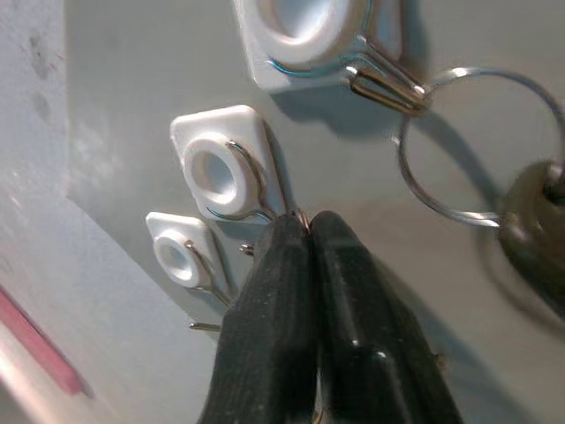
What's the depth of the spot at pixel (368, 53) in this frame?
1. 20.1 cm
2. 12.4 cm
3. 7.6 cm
3
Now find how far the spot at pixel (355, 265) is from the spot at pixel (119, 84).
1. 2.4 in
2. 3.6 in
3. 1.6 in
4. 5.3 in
4
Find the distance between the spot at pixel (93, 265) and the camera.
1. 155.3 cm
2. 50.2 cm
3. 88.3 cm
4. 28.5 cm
4
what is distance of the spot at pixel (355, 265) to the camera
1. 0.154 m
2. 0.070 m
2
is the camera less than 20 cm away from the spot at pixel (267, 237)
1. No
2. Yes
2
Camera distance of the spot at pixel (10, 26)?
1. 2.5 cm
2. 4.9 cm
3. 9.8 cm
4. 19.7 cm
4
